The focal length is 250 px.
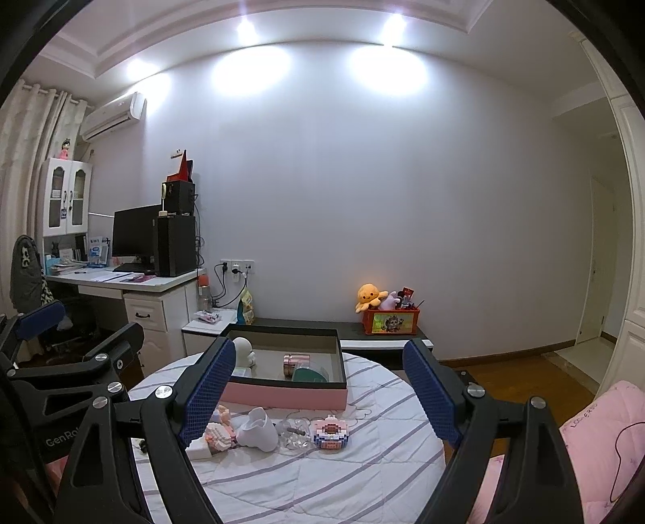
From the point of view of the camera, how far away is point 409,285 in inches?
60.80

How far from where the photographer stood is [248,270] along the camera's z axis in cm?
155.9

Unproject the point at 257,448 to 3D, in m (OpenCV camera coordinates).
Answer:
(-0.083, 0.239, 0.278)

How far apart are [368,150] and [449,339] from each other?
1.43 meters

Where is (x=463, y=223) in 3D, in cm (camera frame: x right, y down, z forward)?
(99.2, -36.2, 145.8)

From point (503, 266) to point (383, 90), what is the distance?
1.54m

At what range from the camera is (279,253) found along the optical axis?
1535 mm

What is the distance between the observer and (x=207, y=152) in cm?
143.6

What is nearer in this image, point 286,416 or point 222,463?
point 222,463

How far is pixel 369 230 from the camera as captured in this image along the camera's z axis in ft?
4.90

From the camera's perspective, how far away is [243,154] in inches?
56.47

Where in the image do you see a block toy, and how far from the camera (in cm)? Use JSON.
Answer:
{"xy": [331, 433], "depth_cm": 30.1}

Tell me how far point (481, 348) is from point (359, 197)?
1.50 metres

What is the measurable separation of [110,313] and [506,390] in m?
3.35

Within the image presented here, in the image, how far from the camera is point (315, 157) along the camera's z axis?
4.680 ft

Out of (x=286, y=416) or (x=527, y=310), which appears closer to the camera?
(x=286, y=416)

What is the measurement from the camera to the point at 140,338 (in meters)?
0.12

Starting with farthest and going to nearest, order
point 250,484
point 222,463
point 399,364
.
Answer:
point 399,364 → point 222,463 → point 250,484
